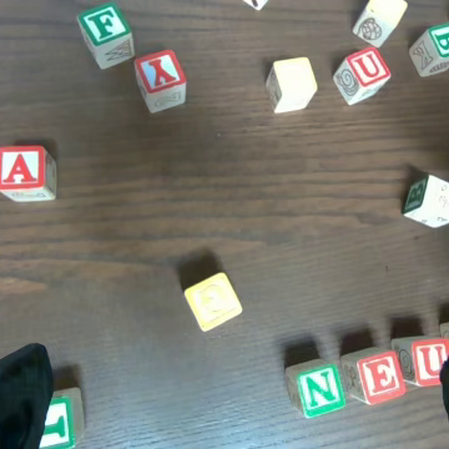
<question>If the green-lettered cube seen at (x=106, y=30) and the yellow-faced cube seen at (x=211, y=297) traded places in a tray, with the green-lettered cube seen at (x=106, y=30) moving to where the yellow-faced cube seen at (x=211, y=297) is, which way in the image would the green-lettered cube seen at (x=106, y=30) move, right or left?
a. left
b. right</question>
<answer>b.</answer>
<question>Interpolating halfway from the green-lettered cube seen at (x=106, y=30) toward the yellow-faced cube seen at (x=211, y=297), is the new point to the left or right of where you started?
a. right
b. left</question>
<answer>a.</answer>
